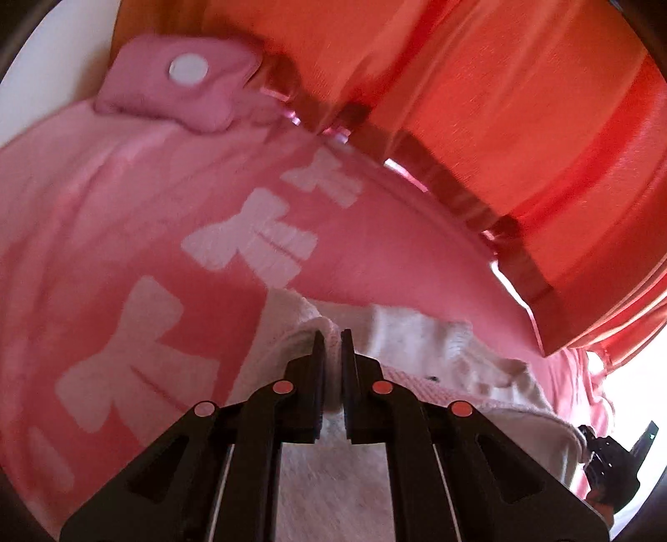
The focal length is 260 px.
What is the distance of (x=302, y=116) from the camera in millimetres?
336

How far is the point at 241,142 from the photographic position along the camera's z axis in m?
0.276

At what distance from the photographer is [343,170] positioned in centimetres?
34.5

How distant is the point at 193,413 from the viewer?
0.204 ft

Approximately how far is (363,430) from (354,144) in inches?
15.58

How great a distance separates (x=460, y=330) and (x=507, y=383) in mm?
121

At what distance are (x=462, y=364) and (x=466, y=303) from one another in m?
0.105

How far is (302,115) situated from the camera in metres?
0.333

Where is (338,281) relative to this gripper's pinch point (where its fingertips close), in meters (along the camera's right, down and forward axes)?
(0.005, -0.027, 0.098)

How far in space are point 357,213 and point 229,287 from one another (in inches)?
7.12

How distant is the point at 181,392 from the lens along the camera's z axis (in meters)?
0.121

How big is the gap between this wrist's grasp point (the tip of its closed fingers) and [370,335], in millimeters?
69

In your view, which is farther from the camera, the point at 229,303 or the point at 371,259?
the point at 371,259

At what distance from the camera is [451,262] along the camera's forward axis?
1.134 ft

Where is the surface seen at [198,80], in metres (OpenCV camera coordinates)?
(-0.166, -0.237, 0.217)

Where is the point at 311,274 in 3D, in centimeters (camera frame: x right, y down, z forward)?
(-1.8, 0.1, 21.9)

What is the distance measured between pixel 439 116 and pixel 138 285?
397mm

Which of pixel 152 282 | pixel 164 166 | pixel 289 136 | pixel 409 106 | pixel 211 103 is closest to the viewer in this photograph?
pixel 152 282

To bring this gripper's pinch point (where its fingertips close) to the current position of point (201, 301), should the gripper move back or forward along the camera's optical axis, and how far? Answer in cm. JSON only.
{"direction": "forward", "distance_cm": 2.9}

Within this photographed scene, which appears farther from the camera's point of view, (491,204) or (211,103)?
(491,204)

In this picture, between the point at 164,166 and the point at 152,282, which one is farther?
the point at 164,166

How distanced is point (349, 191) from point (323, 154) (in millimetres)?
79

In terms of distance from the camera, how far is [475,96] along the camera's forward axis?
0.241 meters

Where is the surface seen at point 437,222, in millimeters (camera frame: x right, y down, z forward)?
(168, -80, 383)

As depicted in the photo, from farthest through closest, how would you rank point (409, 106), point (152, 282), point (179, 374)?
point (409, 106) > point (152, 282) > point (179, 374)

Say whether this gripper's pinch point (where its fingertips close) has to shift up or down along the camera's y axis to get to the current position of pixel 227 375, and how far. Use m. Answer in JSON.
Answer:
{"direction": "down", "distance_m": 0.030}

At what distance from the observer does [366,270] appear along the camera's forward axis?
9.92 inches
